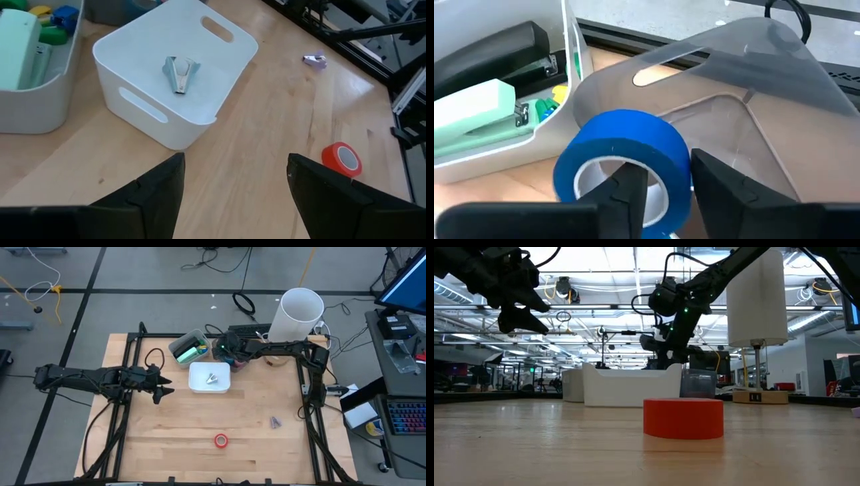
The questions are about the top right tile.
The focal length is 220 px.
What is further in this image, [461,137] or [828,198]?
[461,137]

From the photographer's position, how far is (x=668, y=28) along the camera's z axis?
1.323m

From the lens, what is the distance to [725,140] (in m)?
0.189

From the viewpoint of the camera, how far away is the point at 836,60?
3.538ft

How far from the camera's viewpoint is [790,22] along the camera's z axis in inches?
44.88

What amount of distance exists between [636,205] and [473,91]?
184 mm

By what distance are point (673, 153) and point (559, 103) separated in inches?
6.13

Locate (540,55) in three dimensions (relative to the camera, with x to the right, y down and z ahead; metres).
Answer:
(-0.094, -0.058, 0.189)

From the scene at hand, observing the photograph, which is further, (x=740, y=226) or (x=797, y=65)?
(x=797, y=65)

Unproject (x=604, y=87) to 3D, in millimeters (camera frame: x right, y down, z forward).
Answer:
(-29, -23, 148)

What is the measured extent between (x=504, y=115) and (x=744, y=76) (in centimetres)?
20.6

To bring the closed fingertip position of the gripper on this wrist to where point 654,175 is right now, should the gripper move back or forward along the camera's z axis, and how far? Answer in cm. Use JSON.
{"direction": "back", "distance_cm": 2.6}

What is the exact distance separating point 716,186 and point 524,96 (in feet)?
0.725

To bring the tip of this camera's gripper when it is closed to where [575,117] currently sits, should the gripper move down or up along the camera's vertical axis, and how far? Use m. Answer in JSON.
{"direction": "up", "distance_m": 0.021}

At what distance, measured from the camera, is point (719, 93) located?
0.204 meters

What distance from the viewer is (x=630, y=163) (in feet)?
0.279

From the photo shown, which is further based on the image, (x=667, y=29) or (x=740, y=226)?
(x=667, y=29)

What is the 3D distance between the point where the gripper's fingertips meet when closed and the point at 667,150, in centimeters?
2.9

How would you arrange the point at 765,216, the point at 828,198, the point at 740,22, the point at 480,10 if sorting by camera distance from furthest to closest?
the point at 480,10
the point at 828,198
the point at 740,22
the point at 765,216

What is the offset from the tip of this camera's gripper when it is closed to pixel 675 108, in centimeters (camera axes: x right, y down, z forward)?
(1.6, -3.1, 9.7)

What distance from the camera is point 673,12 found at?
4.474 ft

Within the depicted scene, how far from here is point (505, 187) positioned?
0.657 ft

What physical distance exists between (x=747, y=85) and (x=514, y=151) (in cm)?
20.2

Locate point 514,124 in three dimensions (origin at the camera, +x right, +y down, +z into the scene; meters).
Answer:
(-0.128, 0.003, 0.206)

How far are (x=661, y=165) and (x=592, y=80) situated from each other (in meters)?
0.081

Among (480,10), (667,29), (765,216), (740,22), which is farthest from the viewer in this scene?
(667,29)

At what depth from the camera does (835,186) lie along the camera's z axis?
16.4 centimetres
